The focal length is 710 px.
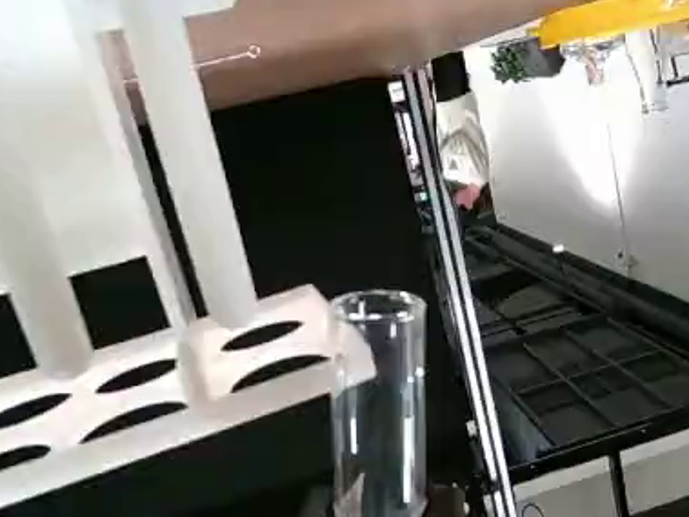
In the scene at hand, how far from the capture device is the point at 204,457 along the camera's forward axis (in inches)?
54.69

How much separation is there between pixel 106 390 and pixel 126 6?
10.7cm

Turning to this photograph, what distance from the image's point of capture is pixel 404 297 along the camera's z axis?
13.9 cm

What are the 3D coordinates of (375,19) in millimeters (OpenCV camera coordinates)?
(18, -133, 399)

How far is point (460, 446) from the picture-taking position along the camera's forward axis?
1.405m

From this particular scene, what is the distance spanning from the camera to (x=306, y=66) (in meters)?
0.641

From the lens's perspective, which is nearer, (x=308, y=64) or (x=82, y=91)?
(x=82, y=91)

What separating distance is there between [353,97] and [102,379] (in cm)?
115.8

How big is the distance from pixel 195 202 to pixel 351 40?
15.64 inches

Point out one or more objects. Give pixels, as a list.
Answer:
- clear glass tube (371, 468)

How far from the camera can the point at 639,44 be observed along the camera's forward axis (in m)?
0.937

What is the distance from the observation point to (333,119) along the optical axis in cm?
129.7

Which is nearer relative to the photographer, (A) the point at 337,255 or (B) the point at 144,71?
(B) the point at 144,71

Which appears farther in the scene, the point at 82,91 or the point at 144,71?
the point at 82,91

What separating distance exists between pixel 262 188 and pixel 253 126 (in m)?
0.109

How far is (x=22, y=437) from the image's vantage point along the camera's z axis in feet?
0.528

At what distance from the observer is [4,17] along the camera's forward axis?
0.464ft

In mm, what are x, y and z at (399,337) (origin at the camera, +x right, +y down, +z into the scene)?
(10, 15, 132)
